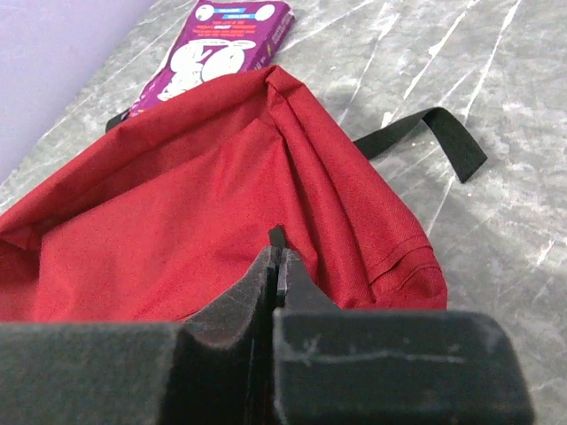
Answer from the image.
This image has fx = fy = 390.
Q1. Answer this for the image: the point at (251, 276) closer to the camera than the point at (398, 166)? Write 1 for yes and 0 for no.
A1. 1

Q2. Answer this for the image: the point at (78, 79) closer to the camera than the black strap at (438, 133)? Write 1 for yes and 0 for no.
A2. 0

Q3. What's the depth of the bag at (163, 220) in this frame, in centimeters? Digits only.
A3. 30.2

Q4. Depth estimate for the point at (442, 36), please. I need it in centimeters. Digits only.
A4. 31.3

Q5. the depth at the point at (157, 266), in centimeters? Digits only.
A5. 28.9

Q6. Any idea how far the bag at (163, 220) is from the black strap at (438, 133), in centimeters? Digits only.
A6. 21.6

